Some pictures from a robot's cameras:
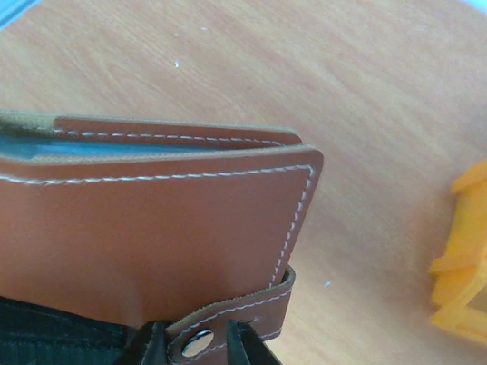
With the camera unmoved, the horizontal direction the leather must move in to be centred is right.
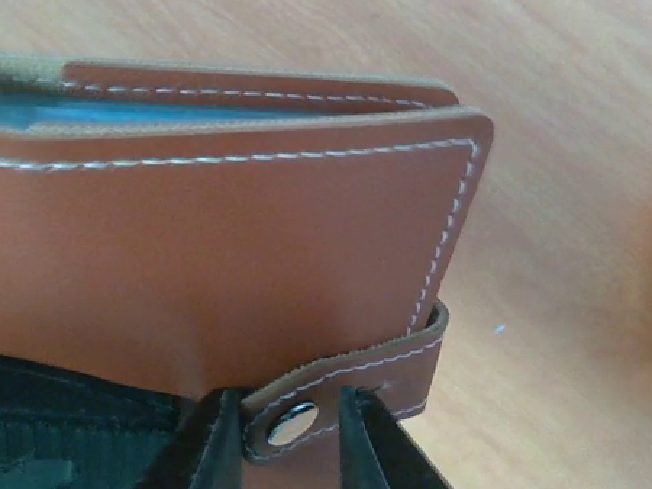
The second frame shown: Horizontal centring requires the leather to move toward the right.
